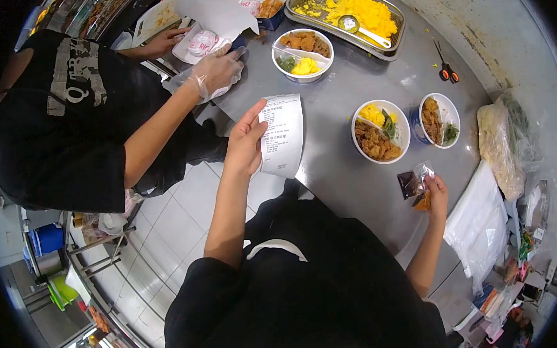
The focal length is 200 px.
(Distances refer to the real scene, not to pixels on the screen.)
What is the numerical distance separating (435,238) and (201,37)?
75.1 centimetres

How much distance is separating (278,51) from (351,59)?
0.620 ft

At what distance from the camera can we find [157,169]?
1.457 ft

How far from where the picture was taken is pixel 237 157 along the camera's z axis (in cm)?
30.0

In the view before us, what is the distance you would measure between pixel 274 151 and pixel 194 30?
0.439m

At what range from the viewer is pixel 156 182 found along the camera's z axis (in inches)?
17.79

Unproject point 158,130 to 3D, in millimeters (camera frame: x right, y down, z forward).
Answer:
(-223, -81, 306)

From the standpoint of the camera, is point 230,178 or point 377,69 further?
point 377,69

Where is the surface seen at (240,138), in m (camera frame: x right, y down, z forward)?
(-0.062, -0.058, 0.309)

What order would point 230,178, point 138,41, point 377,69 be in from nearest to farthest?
point 230,178
point 377,69
point 138,41

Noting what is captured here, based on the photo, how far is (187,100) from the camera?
0.332m

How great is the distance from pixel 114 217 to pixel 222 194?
142.7 centimetres

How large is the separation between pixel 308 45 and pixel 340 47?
0.134 metres

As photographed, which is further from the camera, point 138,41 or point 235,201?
point 138,41

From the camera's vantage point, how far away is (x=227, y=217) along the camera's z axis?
322mm

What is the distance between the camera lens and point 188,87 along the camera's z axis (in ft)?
1.078

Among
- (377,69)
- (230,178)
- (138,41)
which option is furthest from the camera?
(138,41)

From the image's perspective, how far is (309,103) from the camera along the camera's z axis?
42.3 cm

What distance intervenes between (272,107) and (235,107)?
16.5 cm

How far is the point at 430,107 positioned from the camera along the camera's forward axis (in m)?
0.308

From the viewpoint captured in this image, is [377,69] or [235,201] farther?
[377,69]

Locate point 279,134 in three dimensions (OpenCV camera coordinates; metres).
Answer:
(0.001, -0.067, 0.330)

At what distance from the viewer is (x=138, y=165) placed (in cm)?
29.2
